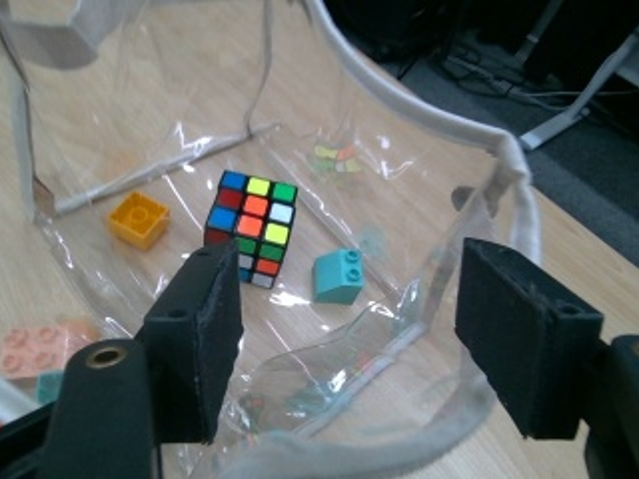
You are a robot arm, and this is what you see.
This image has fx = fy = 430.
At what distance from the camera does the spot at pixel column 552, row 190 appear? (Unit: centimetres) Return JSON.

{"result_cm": 152.0}

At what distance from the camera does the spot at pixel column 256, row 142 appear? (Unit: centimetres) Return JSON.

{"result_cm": 41.5}

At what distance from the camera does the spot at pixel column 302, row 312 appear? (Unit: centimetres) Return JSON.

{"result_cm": 32.2}

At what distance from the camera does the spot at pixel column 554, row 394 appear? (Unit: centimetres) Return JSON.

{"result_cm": 7.0}

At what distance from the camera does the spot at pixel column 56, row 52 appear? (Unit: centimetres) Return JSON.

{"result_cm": 19.5}

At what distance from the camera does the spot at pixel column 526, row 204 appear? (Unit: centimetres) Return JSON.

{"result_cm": 14.4}

